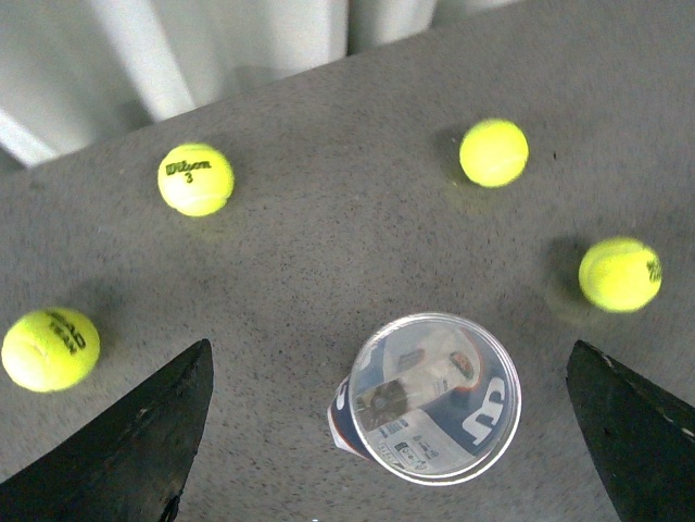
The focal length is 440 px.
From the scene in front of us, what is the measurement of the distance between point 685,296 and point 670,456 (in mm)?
471

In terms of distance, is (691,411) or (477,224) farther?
(477,224)

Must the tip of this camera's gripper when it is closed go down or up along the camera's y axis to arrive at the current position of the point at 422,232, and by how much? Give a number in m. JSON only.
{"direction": "up", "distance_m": 0.058}

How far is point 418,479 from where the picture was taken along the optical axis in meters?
0.177

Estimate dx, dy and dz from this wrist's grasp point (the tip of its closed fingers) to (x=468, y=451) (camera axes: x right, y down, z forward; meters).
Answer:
(0.045, 0.060, 0.088)

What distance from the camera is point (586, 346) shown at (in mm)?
95

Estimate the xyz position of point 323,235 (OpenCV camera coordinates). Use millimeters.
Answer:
(-24, -32, 440)

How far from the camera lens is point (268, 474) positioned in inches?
14.20

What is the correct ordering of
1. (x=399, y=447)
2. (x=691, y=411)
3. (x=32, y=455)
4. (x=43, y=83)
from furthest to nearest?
(x=43, y=83), (x=32, y=455), (x=399, y=447), (x=691, y=411)

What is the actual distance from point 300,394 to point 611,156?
1.428 ft

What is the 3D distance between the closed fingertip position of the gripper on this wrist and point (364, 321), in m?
0.312

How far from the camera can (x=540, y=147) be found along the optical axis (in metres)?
0.492

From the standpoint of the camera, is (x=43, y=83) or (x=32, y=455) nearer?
(x=32, y=455)

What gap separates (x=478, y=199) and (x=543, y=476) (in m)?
0.272

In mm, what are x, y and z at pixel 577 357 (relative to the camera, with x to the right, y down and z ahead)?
(52, 20, 97)

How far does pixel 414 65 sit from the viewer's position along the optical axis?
52.5 cm

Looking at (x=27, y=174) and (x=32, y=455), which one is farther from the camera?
(x=27, y=174)

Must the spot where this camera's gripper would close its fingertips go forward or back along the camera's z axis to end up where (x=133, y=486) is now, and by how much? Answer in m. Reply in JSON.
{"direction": "back", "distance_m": 0.033}

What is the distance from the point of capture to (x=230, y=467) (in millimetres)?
361

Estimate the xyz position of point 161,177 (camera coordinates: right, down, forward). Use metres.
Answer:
(-0.166, -0.080, 0.386)

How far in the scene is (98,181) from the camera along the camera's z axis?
44.6 cm

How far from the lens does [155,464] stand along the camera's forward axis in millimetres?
75

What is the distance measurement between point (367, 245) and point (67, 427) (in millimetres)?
312

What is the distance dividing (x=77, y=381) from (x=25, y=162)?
9.70 inches

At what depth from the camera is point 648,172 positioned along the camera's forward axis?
0.489m

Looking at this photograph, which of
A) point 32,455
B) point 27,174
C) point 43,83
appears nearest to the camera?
point 32,455

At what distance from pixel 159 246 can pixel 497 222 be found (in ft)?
1.138
